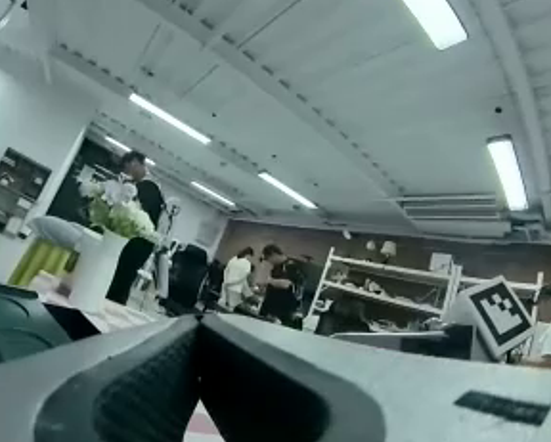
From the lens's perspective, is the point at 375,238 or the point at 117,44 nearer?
the point at 117,44

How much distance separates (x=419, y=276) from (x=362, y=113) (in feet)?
8.020

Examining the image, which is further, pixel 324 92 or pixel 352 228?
pixel 352 228

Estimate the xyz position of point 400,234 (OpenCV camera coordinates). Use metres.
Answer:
(2.042, 0.245, 4.841)

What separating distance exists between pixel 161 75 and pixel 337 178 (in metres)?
3.075

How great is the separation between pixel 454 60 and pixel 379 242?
129.79 inches

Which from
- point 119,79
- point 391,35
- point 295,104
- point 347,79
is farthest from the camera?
point 119,79

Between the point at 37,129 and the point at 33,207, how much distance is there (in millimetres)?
1249

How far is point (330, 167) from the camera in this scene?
439.0cm

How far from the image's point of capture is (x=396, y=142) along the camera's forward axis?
3.278m

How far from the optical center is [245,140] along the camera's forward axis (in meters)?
4.384

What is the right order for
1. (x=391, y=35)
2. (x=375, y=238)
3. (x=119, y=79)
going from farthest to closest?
(x=375, y=238) > (x=119, y=79) > (x=391, y=35)

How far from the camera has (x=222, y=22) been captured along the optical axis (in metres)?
2.101

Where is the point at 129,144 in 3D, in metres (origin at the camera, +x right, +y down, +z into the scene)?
(-2.364, -1.236, 4.208)

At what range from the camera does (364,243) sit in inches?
200.78

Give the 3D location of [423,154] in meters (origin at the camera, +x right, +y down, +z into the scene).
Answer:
(1.742, -0.719, 3.316)

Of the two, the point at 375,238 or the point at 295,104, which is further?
the point at 375,238

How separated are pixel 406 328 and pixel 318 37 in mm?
3817

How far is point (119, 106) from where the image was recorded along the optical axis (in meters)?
3.827

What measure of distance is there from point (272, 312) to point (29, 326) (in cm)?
347.2

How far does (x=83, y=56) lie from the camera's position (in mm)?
3136

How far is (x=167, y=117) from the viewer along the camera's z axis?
3384 mm

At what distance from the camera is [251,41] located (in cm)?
234.7
